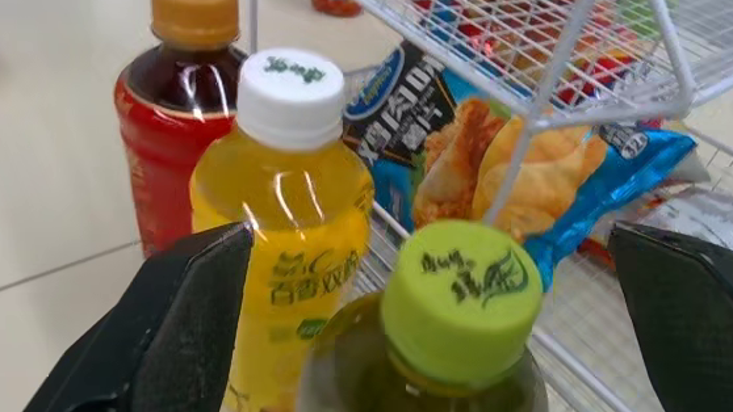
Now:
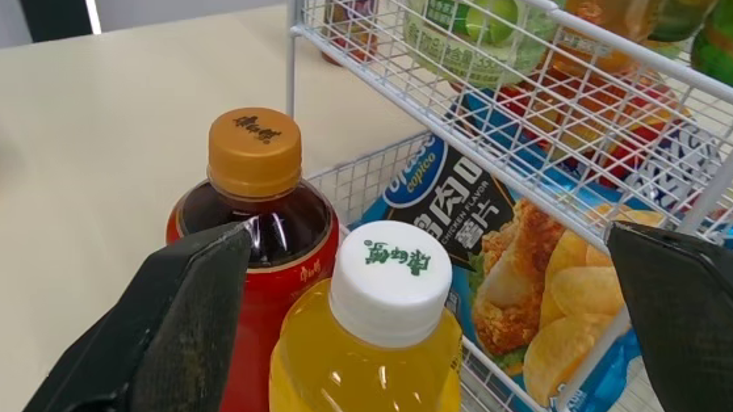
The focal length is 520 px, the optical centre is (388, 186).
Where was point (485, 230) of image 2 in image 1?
[428, 131]
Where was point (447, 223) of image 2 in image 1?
[395, 128]
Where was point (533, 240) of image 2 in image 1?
[470, 138]
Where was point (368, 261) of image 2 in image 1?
[267, 70]
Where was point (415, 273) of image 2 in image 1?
[309, 82]
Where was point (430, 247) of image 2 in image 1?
[327, 68]
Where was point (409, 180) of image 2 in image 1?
[366, 93]
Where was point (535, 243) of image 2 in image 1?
[471, 141]
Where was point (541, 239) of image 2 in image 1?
[477, 137]
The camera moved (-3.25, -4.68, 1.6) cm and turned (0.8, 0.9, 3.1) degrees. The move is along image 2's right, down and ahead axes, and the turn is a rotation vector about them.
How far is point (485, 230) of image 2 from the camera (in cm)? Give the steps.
Match in image 1: (428, 131)
Lens distortion: small
Without the rotation = (428, 131) rotated by (-0.8, -0.9, -3.1) degrees = (417, 137)
Disparity in y = 137 - 230 = -93 px
Pixels from centre = 137 - 186 = -49 px
Depth = (focal length · move down - pixels from centre · move ahead) / disparity = (520 · (-4.68) - (-49) · 1.6) / (-93) = (-2433.6 - (-78.4)) / (-93) = -2355.2 / (-93) = 25.3 cm
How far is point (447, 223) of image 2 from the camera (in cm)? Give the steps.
Match in image 1: (395, 128)
Lens distortion: small
Without the rotation = (395, 128) rotated by (-0.8, -0.9, -3.1) degrees = (384, 135)
Disparity in y = 135 - 223 = -88 px
Pixels from centre = 135 - 186 = -51 px
Depth = (focal length · move down - pixels from centre · move ahead) / disparity = (520 · (-4.68) - (-51) · 1.6) / (-88) = (-2433.6 - (-81.6)) / (-88) = -2352 / (-88) = 26.7 cm
